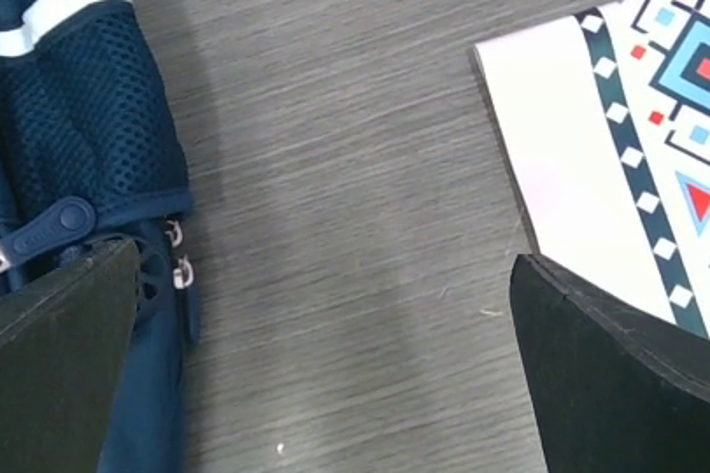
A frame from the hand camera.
how far in front of the tool tip is the patterned placemat at (682, 114), along the approach
Answer in meters. Just the number.
=> 0.107
Which way is the patterned placemat at (682, 114) from the gripper, left or right?
=> right
